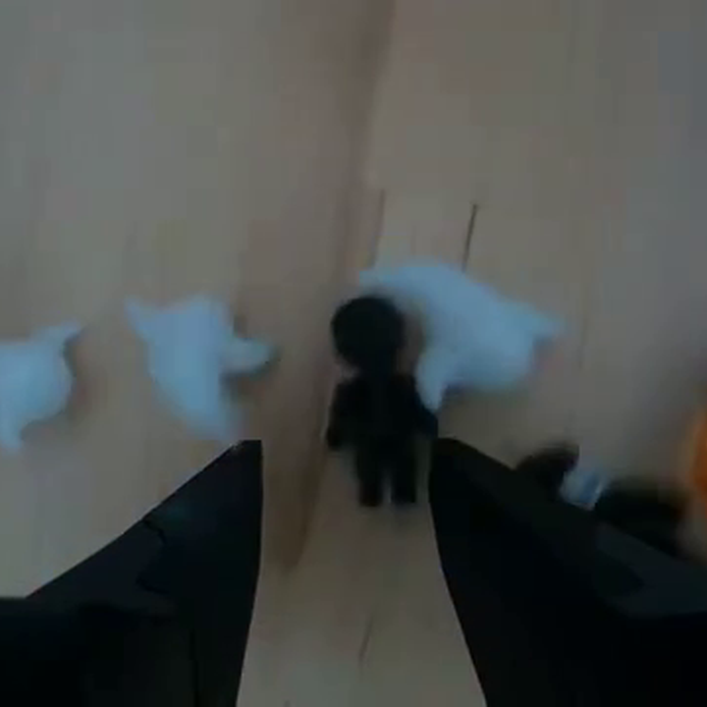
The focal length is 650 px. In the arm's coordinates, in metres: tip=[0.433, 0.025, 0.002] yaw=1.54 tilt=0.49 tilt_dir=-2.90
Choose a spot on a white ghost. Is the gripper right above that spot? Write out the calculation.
White ghost: pixel (462, 326)
Where the gripper would land: (345, 463)
Offset right in the picture: about 0.019 m
Offset up in the picture: about 0.023 m
Picture right, in the arm's axes = (cos(yaw), sin(yaw)) = (cos(1.54), sin(1.54)) = (0.031, 1.000)
Picture up, in the arm's axes = (-sin(yaw), cos(yaw)) = (-1.000, 0.031)
Move = offset right * picture right + offset up * picture up = 0.019 * (0.031, 1.000) + 0.023 * (-1.000, 0.031) = (-0.022, 0.020) m
Goal = tip + move = (0.433, 0.025) + (-0.022, 0.020) = (0.411, 0.045) m
Length of the move = sqrt((-0.022)^2 + 0.020^2) = 0.030 m
Lined up (within 0.02 m)? 0.030 >= 0.02, so no
